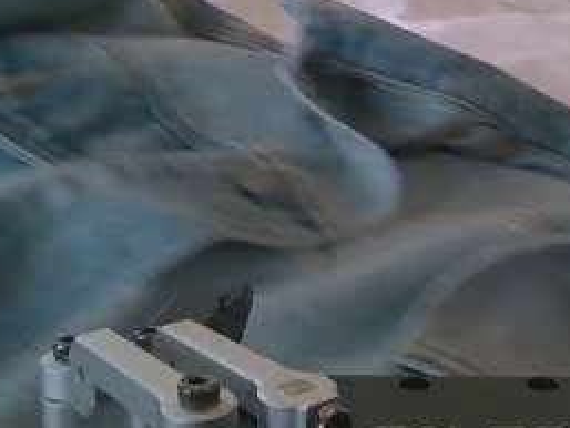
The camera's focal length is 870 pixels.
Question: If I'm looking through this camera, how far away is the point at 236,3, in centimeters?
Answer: 64.5

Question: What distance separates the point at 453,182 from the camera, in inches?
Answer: 16.3

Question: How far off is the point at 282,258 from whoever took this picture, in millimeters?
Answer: 324

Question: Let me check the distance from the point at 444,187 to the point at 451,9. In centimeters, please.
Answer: 35.4

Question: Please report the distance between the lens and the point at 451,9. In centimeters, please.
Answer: 71.9

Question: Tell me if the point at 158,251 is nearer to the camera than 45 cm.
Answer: yes

